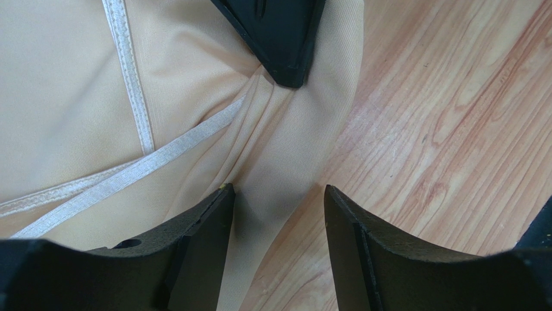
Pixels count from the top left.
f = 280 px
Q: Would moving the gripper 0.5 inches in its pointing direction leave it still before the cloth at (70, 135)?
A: Yes
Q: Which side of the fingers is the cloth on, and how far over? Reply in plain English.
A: Just about 4.7 inches to the left.
